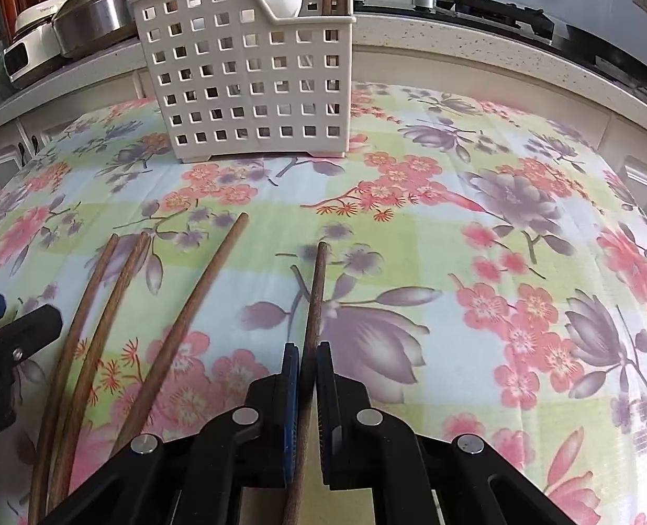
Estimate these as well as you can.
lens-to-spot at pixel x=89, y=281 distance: 16.0 centimetres
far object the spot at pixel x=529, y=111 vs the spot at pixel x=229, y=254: the spot at pixel x=529, y=111
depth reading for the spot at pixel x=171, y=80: 18.5 centimetres
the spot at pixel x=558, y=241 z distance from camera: 17.9 centimetres
